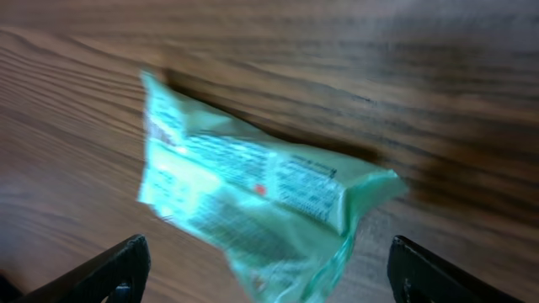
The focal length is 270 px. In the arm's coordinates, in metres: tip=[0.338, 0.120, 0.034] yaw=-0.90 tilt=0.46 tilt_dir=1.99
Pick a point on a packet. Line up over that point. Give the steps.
Packet: at (272, 197)
Where the gripper would land: (288, 220)
Offset right in the picture ~ -0.008 m
Offset up in the picture ~ 0.008 m
Picture right, in the arm's axes = (cos(yaw), sin(yaw)) = (cos(-0.90), sin(-0.90)) = (0.622, -0.783)
Picture up, in the arm's axes = (-sin(yaw), cos(yaw)) = (0.783, 0.622)
Move = offset right * picture right + offset up * picture up = -0.008 * (0.622, -0.783) + 0.008 * (0.783, 0.622) = (0.001, 0.011) m
New position = tip + move = (0.338, 0.120) + (0.001, 0.011) = (0.339, 0.131) m
Length of the move = sqrt(0.001**2 + 0.011**2) = 0.011 m
Lined up before moving (within 0.02 m)? 0.011 < 0.02, so yes
